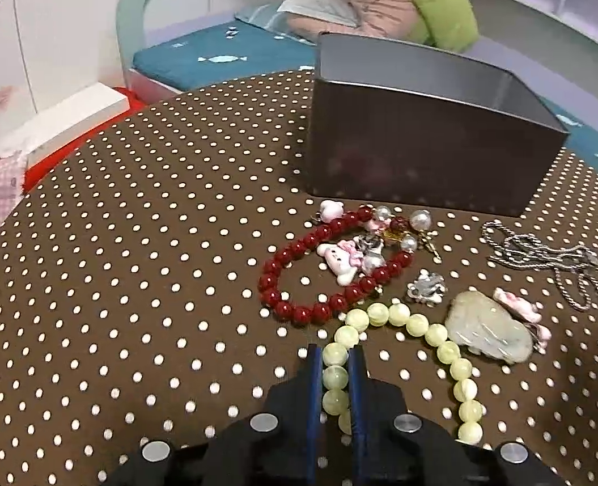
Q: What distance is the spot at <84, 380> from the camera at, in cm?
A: 11.6 cm
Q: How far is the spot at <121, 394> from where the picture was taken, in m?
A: 0.115 m
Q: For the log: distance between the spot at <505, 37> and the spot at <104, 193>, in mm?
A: 1637 mm
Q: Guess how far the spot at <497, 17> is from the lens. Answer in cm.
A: 110.0 cm
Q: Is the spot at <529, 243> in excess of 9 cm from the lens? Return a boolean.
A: true
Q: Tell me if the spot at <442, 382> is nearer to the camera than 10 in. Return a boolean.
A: true
